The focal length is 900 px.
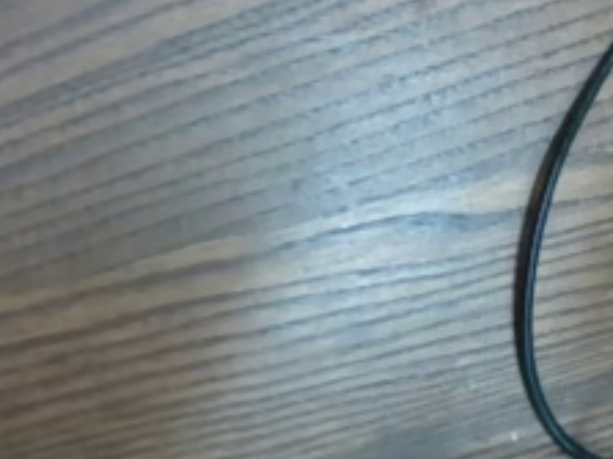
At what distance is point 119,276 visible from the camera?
0.934ft

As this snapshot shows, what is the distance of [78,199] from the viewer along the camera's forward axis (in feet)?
0.94

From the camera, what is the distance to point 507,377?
0.29 meters

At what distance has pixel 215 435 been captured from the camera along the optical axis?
283mm

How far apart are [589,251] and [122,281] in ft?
0.48

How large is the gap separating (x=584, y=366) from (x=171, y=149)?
14.8cm

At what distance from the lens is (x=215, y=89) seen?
0.948 feet

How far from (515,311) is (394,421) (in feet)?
0.17

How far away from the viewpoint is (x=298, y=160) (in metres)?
0.29

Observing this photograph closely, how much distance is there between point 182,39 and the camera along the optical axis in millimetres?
289

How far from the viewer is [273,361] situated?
0.935ft

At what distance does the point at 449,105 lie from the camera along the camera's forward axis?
292mm

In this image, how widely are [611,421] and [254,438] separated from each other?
0.12 m

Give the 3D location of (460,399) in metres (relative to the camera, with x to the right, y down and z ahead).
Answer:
(0.050, 0.056, 0.287)

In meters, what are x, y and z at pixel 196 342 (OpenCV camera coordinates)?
(-0.031, 0.035, 0.284)

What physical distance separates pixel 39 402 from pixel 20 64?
0.10 m

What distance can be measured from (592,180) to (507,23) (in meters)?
0.06

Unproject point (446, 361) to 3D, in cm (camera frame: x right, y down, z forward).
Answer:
(4.5, 4.3, 28.8)
